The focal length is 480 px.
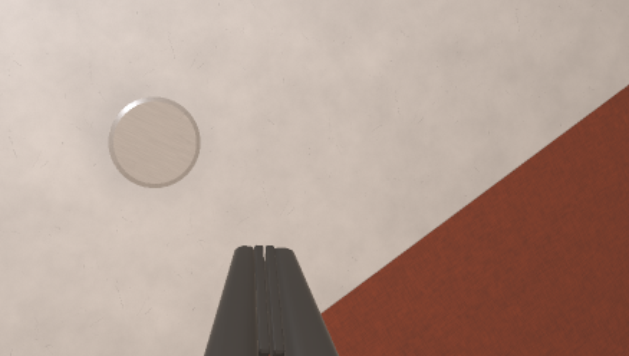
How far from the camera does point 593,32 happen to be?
26.16 inches

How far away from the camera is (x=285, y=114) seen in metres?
0.523

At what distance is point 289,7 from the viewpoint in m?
0.514

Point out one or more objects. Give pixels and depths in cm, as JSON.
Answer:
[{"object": "can", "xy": [154, 142], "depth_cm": 36.8}]

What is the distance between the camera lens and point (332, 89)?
1.775ft

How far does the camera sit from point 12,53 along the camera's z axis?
0.413 meters

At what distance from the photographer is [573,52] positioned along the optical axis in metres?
0.656

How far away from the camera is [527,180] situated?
1.425 meters
